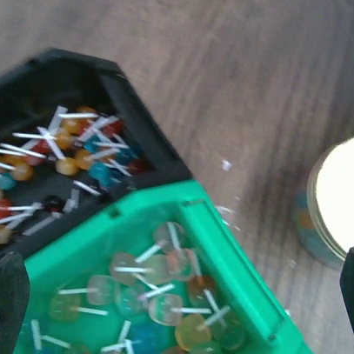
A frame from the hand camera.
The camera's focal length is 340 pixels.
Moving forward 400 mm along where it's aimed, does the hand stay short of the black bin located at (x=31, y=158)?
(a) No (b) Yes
(a)
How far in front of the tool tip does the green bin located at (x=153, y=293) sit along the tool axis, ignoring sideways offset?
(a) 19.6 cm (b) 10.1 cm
(b)
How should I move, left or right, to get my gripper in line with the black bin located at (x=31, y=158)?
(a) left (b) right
(a)
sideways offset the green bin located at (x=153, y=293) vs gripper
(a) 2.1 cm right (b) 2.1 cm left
(b)
